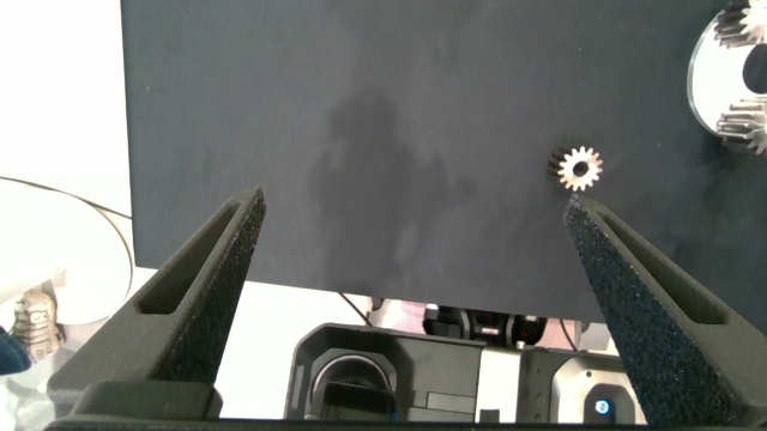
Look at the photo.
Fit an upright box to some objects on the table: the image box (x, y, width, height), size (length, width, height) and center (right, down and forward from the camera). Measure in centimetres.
1. small metal gear: [549, 146, 54, 46], [4.7, 3.9, 2.6], [18.7, -4.8, 37.6] cm

